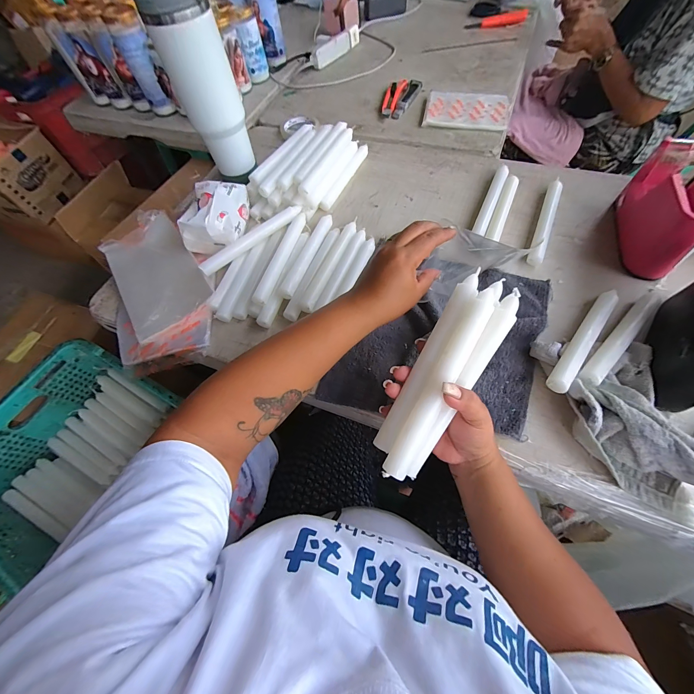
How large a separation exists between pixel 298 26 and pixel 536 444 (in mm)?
1479

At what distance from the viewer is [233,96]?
0.523m

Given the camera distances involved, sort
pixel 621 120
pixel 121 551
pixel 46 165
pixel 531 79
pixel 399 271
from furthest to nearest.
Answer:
pixel 46 165
pixel 531 79
pixel 621 120
pixel 399 271
pixel 121 551

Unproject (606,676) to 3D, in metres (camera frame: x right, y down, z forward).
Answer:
(0.188, 0.239, 0.217)

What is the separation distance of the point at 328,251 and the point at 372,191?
0.631 ft

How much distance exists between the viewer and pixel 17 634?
0.471ft

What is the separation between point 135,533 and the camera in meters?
0.192

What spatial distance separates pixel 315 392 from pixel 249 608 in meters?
0.238

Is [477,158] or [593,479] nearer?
[593,479]

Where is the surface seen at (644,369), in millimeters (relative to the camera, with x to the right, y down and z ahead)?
(352, 26, 353)

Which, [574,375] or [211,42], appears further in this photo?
[211,42]

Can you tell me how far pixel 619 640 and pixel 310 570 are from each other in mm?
266

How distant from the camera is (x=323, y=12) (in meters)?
0.897

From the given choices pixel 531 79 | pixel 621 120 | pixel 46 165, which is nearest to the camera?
pixel 621 120

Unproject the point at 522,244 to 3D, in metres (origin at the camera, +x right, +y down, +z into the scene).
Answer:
(0.286, -0.167, 0.487)

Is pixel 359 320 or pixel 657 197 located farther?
pixel 657 197

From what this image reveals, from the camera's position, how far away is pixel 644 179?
0.475 metres

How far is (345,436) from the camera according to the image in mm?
555

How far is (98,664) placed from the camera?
13.8 cm

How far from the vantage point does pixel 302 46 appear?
96.6 centimetres

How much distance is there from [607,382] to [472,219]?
0.325 meters

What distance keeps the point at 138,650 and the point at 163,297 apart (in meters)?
0.434

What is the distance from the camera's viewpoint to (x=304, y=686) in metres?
0.158
